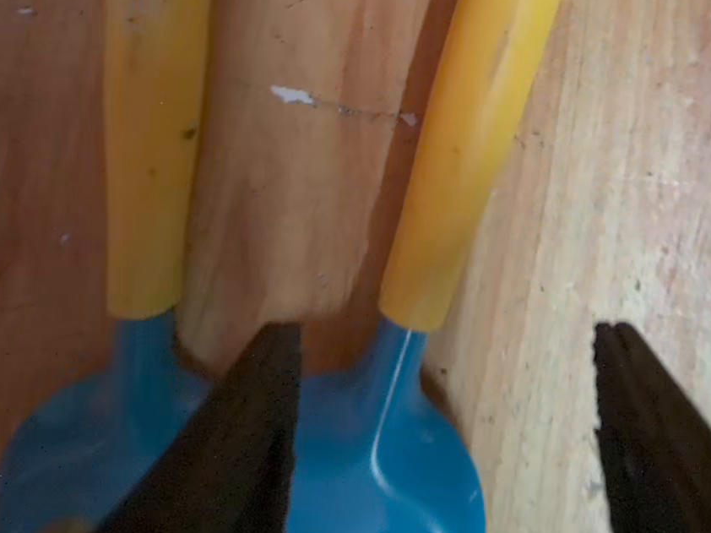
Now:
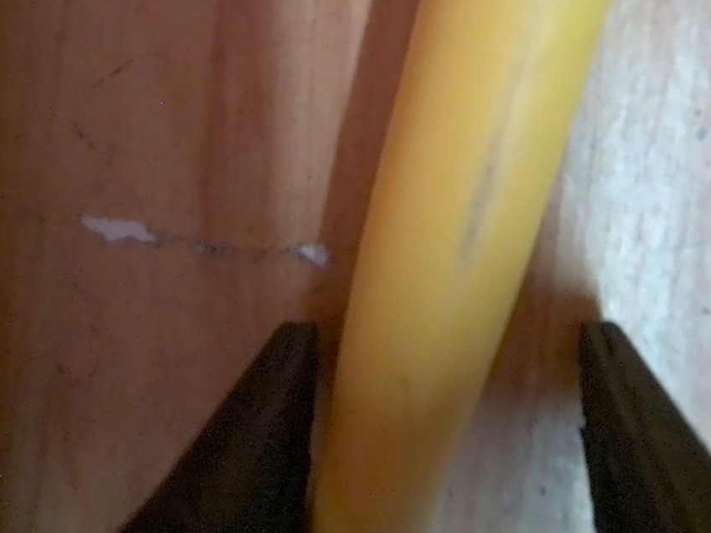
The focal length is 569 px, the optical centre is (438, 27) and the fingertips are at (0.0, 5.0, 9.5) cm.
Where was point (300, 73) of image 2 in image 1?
[408, 6]
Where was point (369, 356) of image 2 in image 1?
[434, 143]
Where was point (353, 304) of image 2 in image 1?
[426, 119]
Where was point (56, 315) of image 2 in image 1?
[246, 146]
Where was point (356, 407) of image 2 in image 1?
[423, 175]
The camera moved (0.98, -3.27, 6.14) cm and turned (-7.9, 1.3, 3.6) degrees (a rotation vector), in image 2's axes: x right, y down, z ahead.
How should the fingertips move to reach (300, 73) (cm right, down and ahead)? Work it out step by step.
Same point in image 1: (408, 6)
Lens distortion: small
Corrected for the turn = (408, 6) rotated by (7.9, -1.3, -3.6) degrees = (391, -71)
Disparity in y = -71 − 73 = -144 px
Pixels from centre = -71 − 27 = -98 px
Depth = (focal length × move down − pixels from centre × move ahead) / disparity = (569 × (-3.27) − (-98) × 6.14) / (-144) = (-1860.63 − (-601.72)) / (-144) = -1258.91 / (-144) = 8.7 cm
Right of the camera = (x − centre x) × depth / focal length = (300 − 438) × 8.7 / 569 = -2.1 cm
Down from the camera = (y − centre y) × depth / focal length = (73 − 27) × 8.7 / 569 = 0.7 cm
Offset = (right, down, depth) − fingertips = (-2.1, 0.7, 8.7) − (0.0, 5.0, 9.5) = (-2.1, -4.3, -0.8) cm
Between the fingers? no
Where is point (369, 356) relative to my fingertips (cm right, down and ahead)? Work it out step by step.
Same point in image 1: (434, 143)
Lens distortion: small
Corrected for the turn = (434, 143) rotated by (7.9, -1.3, -3.6) degrees = (426, 64)
Disparity in y = 64 − 356 = -292 px
Pixels from centre = 64 − 27 = 37 px
Depth = (focal length × move down − pixels from centre × move ahead) / disparity = (569 × (-3.27) − 37 × 6.14) / (-292) = (-1860.63 − 227.18) / (-292) = -2087.81 / (-292) = 7.2 cm
Right of the camera ≈ -0.9 cm
Down from the camera ≈ 3.9 cm
Offset = (right, down, depth) − fingertips = (-0.9, 3.9, 7.2) − (0.0, 5.0, 9.5) = (-0.9, -1.1, -2.3) cm
Between the fingers? no
